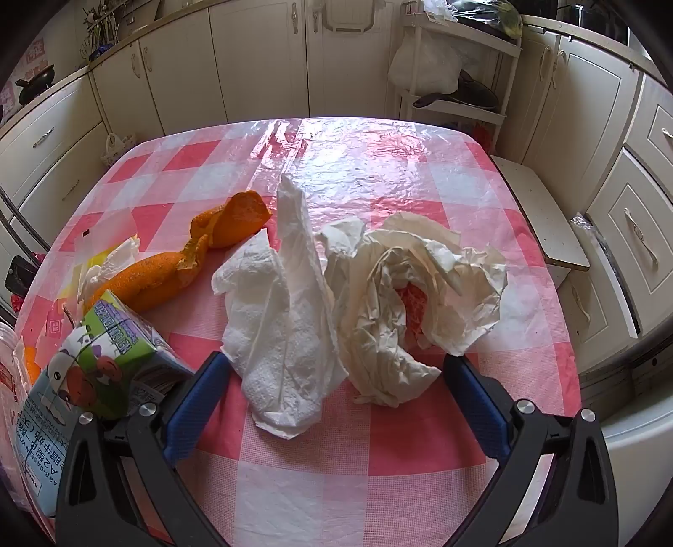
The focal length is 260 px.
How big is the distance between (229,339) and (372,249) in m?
0.074

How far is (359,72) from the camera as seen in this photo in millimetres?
701

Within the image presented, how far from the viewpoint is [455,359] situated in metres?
0.096

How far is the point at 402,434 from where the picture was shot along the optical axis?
0.091 m

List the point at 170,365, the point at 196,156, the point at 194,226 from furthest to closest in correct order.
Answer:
1. the point at 196,156
2. the point at 194,226
3. the point at 170,365

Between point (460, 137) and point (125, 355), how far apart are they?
327 mm

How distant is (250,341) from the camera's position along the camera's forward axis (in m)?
0.107

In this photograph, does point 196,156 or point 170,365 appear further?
point 196,156

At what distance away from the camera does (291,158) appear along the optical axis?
20.5 cm

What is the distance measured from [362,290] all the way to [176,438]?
0.270ft

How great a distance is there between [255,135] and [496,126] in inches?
32.59

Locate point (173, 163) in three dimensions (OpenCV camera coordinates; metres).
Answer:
(-0.177, -0.128, 0.218)

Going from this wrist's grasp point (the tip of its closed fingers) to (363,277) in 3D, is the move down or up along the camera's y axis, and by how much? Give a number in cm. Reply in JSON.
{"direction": "up", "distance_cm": 3.8}

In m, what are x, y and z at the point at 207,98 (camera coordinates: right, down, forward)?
(-0.542, -0.768, 0.776)

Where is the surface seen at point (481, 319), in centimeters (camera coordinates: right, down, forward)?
(6.1, 1.5, 9.6)

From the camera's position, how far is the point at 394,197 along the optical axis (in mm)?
172

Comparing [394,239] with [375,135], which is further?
[375,135]

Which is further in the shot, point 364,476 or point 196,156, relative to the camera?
point 196,156

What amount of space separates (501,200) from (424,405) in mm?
173

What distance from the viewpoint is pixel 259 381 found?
0.099m

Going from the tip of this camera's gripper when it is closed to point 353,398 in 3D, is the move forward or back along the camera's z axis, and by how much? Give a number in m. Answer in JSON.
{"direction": "back", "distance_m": 0.028}

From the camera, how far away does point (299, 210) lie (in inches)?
4.32

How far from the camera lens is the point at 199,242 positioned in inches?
5.09

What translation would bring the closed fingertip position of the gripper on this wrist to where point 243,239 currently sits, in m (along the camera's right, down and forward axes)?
(-0.057, -0.062, 0.017)

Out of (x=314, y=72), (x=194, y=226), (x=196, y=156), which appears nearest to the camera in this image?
(x=194, y=226)

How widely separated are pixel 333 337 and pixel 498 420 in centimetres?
6.3

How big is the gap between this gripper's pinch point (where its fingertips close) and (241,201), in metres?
0.099
